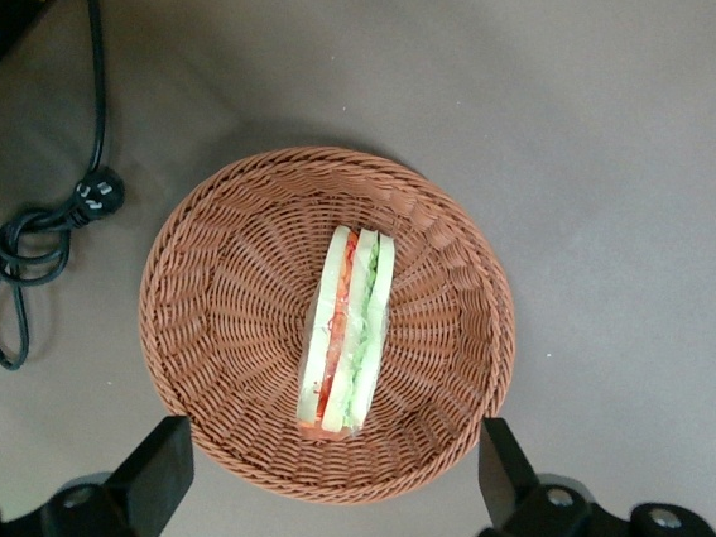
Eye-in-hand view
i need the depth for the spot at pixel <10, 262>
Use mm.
432 mm

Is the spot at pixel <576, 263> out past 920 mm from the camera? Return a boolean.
false

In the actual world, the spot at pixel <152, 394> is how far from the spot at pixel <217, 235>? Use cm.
18.5 cm

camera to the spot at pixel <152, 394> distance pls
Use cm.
47.7 cm

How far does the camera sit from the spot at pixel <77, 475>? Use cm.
51.4 cm

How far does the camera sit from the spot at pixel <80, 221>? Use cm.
42.1 cm

